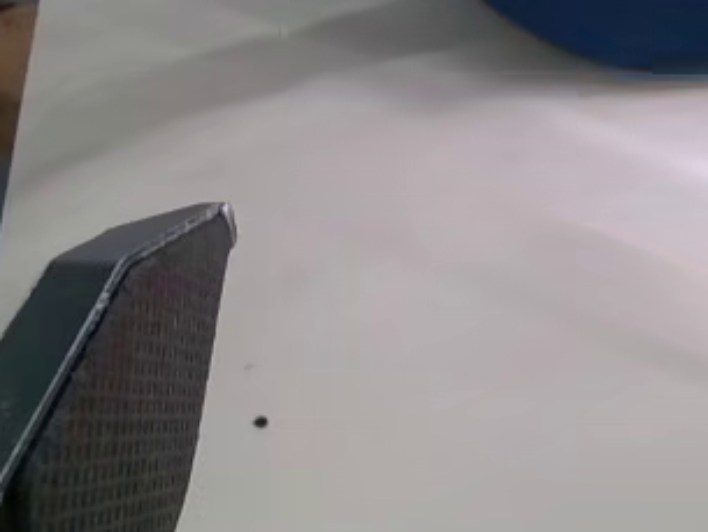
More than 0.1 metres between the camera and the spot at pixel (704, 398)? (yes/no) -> Yes
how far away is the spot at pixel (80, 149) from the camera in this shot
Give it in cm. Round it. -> Roughly 48 centimetres
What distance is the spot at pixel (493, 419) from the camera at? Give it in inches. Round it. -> Roughly 13 inches
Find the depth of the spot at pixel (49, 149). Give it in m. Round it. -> Roughly 0.48 metres
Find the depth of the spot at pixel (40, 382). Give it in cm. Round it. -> Roughly 7 centimetres
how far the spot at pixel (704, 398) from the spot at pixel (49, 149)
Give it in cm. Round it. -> Roughly 34 centimetres
